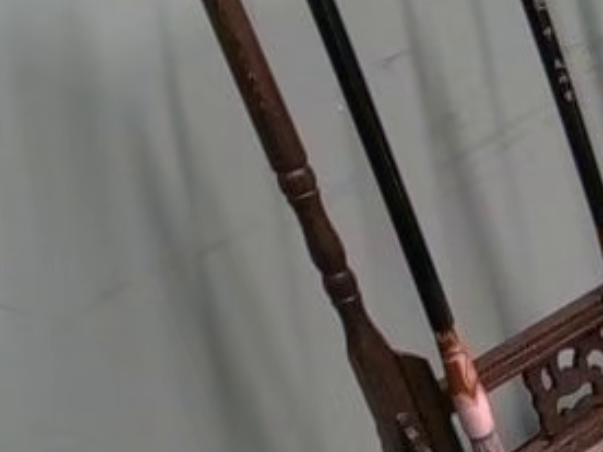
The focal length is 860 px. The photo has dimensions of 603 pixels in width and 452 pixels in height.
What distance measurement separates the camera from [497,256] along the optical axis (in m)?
0.43

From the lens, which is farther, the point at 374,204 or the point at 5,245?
the point at 374,204

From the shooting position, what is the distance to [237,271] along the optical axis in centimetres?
38.8

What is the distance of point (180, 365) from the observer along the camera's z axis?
38.4 centimetres

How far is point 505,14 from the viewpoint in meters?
0.42

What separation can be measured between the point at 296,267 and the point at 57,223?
0.11m

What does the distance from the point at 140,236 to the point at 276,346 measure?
8.1 centimetres

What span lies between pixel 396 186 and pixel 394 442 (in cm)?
8.5

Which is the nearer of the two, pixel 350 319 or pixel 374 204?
pixel 350 319

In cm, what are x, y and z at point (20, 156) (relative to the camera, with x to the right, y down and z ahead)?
(-11.5, -2.9, 35.1)

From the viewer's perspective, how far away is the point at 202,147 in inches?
14.80

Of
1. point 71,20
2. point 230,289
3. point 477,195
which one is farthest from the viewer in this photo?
point 477,195

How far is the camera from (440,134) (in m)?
0.41

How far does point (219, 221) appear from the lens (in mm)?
382

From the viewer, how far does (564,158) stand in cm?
43.8

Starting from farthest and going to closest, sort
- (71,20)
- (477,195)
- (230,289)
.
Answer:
(477,195)
(230,289)
(71,20)

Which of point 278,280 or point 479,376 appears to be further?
point 278,280

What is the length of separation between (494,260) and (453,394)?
15.4 cm

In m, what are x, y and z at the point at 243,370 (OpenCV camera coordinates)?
(-0.027, 0.066, 0.394)

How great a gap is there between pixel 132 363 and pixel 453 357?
154 mm

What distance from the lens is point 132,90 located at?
363mm

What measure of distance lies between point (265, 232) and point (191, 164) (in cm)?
4.6

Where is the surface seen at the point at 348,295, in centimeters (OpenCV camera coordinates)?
(1.5, 2.2, 27.3)
